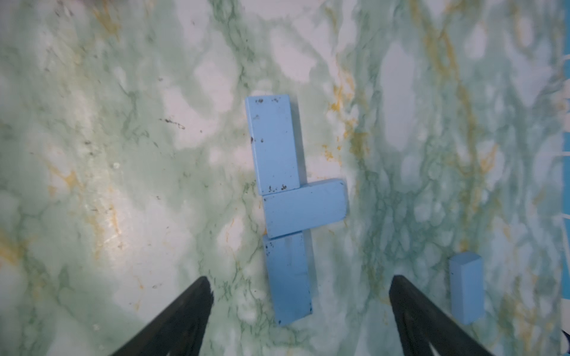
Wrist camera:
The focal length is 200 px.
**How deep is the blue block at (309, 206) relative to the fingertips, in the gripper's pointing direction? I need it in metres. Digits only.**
0.055

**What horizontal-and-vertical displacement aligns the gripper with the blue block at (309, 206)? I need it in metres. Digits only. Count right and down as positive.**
(+0.009, -0.005)

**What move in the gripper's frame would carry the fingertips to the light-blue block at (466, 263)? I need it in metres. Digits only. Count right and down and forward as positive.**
(+0.167, +0.075, +0.078)

